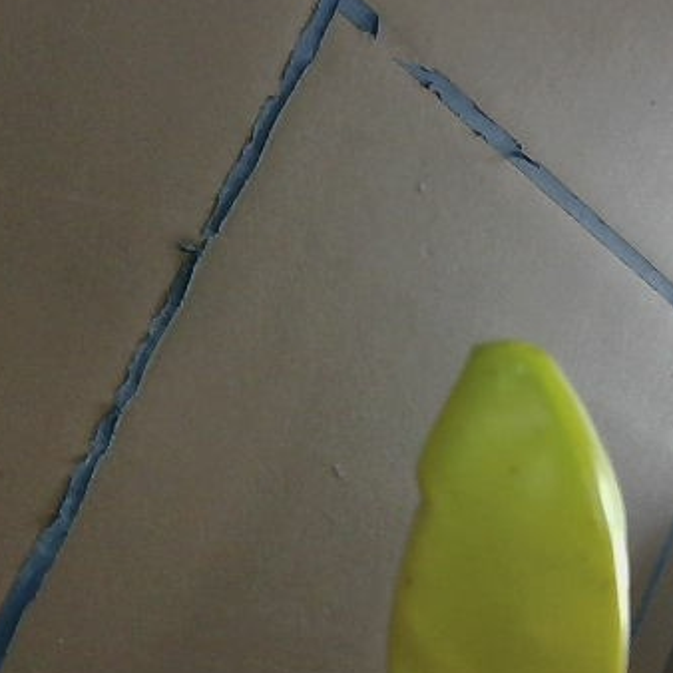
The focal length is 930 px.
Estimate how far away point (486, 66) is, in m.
0.408
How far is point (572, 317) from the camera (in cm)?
48.1
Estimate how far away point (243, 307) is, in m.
0.347
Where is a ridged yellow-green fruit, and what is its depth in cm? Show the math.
Location: (512, 594)
Opposite edges: (411, 537), (624, 537)
Size in pixels = 624 - 411 = 213 px
True size ≈ 2.9 cm
Distance from the camera = focal length × true size / size in pixels = 930 × 2.9 / 213 = 12.7 cm
